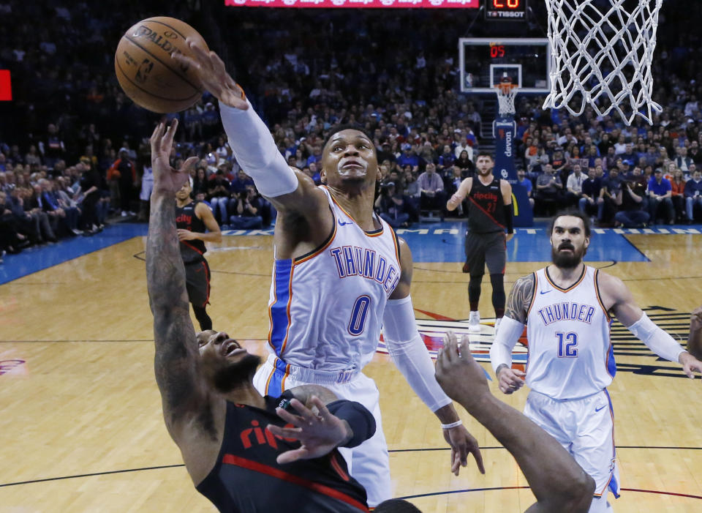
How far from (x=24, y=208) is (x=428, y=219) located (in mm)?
8530

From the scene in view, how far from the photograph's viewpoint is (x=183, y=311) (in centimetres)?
228

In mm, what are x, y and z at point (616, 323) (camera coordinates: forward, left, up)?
(9008, -2873, -719)

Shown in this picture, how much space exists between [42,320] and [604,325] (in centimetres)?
708

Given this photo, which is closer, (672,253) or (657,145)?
(672,253)

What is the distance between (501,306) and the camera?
8.52 metres

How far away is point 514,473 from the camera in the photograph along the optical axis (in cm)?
511

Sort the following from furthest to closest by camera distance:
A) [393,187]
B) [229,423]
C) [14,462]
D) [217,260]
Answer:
[393,187] > [217,260] > [14,462] > [229,423]

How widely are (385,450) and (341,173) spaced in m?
1.11

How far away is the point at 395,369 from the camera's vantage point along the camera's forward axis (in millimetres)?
7266

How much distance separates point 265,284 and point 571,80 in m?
4.83

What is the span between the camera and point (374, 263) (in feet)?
10.7

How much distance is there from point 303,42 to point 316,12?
1.51m

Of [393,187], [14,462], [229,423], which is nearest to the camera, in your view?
[229,423]

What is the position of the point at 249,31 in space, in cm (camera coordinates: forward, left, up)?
(2602, 316, 701)

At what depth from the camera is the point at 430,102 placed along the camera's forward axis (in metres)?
23.7

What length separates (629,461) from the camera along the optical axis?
5.26 meters

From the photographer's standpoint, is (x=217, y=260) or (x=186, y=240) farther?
(x=217, y=260)

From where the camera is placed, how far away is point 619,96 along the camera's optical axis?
968cm

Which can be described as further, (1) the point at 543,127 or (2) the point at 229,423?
(1) the point at 543,127

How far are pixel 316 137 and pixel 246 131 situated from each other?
727 inches

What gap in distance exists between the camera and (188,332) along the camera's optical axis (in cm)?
227

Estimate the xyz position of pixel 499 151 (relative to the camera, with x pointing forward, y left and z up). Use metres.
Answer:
(17.11, -3.06, 2.16)
